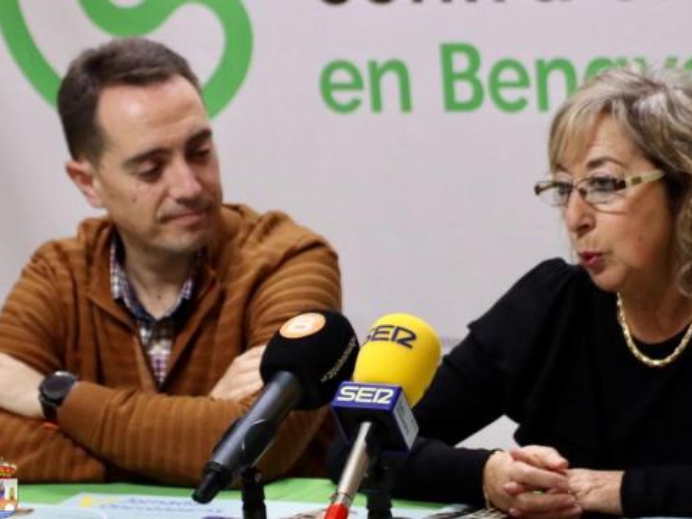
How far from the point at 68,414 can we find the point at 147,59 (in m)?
1.11

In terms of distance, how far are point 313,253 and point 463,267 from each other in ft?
3.61

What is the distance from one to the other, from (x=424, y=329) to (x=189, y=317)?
2.66 m

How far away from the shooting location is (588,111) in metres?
5.20

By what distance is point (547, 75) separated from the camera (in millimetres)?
7022

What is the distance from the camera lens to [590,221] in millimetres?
5168

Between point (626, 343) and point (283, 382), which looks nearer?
point (283, 382)

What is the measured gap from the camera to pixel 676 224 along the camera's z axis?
5.22 metres

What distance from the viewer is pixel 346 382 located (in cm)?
332

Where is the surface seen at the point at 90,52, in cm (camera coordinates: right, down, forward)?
(-65, -53, 652)

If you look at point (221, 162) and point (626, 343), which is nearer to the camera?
point (626, 343)

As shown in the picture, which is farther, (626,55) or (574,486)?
(626,55)

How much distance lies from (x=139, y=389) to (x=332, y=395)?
2.62 metres

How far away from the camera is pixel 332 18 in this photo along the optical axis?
289 inches

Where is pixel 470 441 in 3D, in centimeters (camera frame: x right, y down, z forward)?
(35, 52, 726)

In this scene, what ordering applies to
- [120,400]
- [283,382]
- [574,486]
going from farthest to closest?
1. [120,400]
2. [574,486]
3. [283,382]

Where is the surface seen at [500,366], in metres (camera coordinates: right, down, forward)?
(0.33, 0.23, 5.48)

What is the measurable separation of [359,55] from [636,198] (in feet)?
7.43

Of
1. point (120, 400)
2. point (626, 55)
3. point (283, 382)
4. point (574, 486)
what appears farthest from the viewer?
point (626, 55)

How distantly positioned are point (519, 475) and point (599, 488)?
0.49 feet

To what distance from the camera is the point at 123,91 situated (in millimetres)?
6367

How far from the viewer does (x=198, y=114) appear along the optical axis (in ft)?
20.8

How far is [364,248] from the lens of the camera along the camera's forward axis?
743 cm
